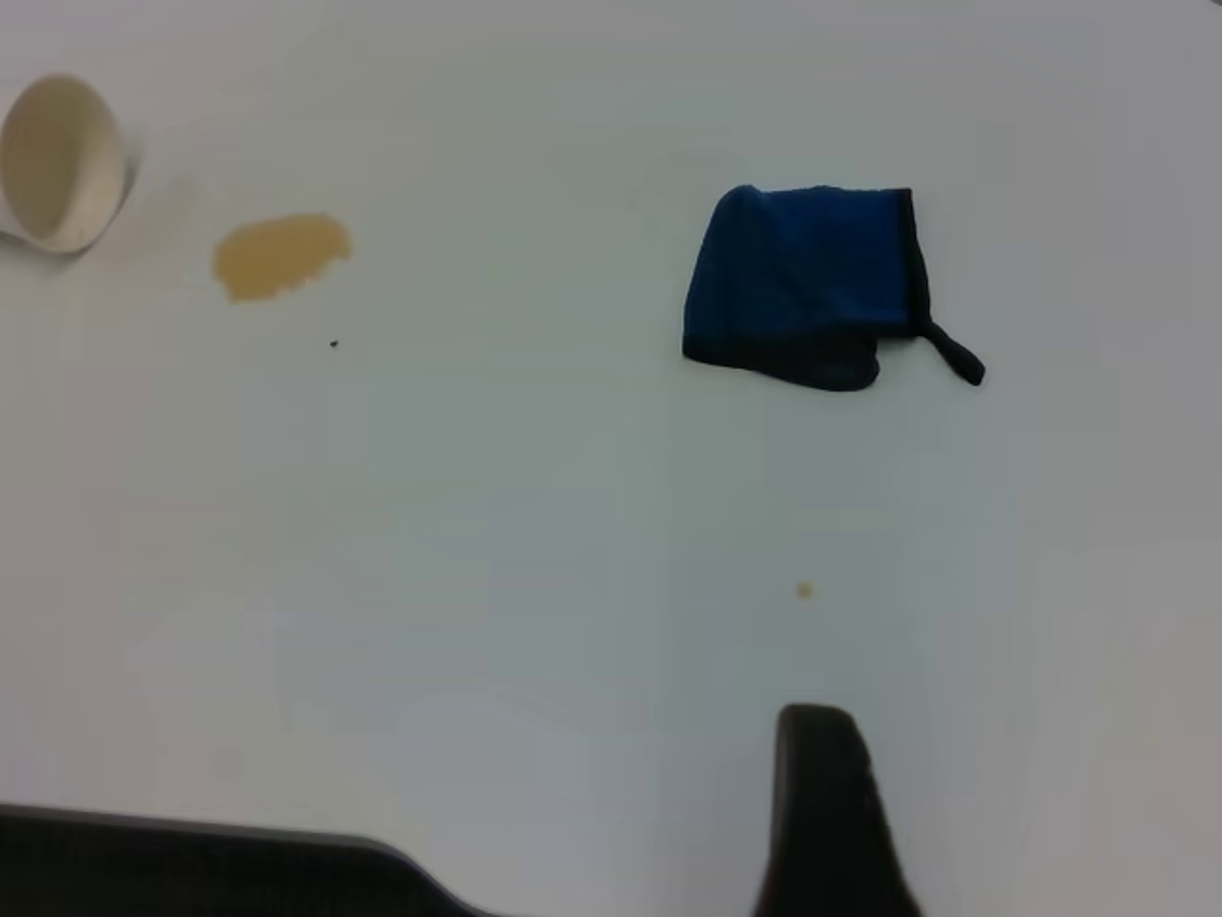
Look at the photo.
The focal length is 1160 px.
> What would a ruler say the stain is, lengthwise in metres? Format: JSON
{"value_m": 0.07}
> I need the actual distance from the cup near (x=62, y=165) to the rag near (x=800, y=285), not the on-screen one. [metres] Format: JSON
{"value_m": 0.40}
